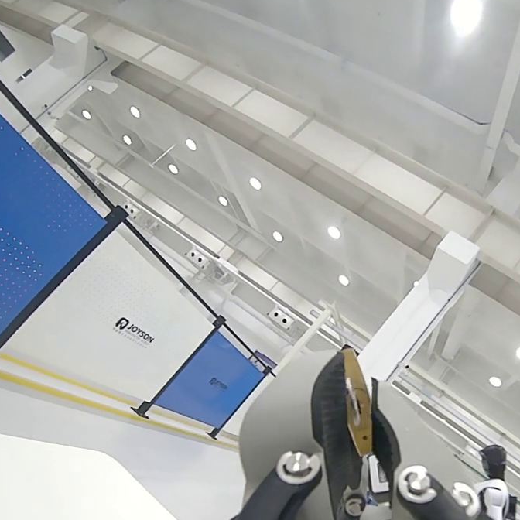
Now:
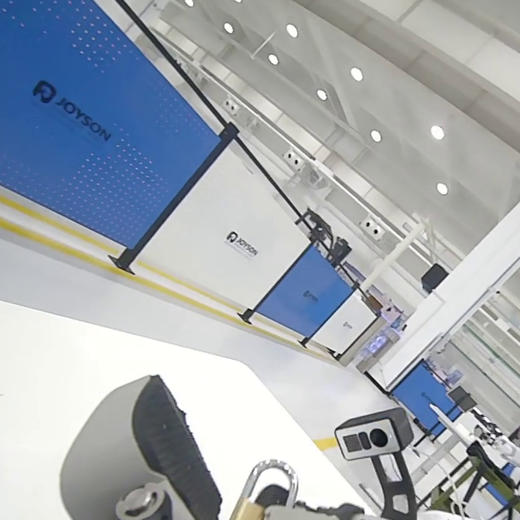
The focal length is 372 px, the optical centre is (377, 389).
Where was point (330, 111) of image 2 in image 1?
[232, 215]
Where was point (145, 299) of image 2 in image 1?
[9, 397]
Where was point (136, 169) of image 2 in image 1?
[4, 251]
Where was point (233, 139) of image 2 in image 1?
[121, 222]
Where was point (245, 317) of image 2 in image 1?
[141, 411]
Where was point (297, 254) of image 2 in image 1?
[200, 340]
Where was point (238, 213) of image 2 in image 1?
[129, 298]
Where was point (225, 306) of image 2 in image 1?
[115, 400]
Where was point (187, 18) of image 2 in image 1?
[84, 130]
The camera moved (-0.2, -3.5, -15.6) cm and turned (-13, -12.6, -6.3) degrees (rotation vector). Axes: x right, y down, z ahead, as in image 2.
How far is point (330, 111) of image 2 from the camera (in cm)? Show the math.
Match in image 1: (232, 215)
Lens distortion: too large to triangulate
Depth by eye ≈ 673.1 cm
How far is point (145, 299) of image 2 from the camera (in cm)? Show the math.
Match in image 1: (9, 397)
Lens distortion: too large to triangulate
Depth by eye ≈ 227.8 cm
